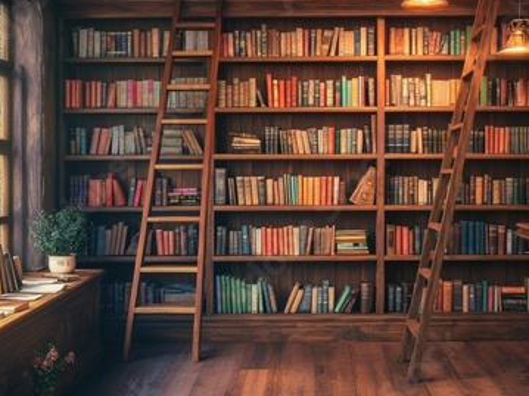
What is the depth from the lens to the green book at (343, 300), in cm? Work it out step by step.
Opposite edges: (349, 285), (336, 313)
Real size across the line of sight ≈ 24.8 cm
Size in the image = √((349 − 336)² + (313 − 285)²) = 31 px
Focal length ≈ 710 px
Depth = focal length × real size / size in the image = 710 × 24.8 / 31 = 568.0 cm
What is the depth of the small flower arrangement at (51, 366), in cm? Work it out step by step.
Opposite edges: (68, 351), (35, 395)
Real size across the line of sight ≈ 29.6 cm
Size in the image = √((68 − 35)² + (395 − 351)²) = 55 px
Depth = focal length × real size / size in the image = 710 × 29.6 / 55 = 382.1 cm
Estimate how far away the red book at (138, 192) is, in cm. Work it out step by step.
Opposite edges: (141, 179), (135, 206)
Real size across the line of sight ≈ 22.9 cm
Size in the image = √((141 − 135)² + (206 − 179)²) = 28 px
Depth = focal length × real size / size in the image = 710 × 22.9 / 28 = 580.7 cm
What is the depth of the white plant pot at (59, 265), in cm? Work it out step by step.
Opposite edges: (47, 264), (75, 264)
Real size across the line of sight ≈ 19.4 cm
Size in the image = 75 − 47 = 28 px
Depth = focal length × real size / size in the image = 710 × 19.4 / 28 = 491.9 cm
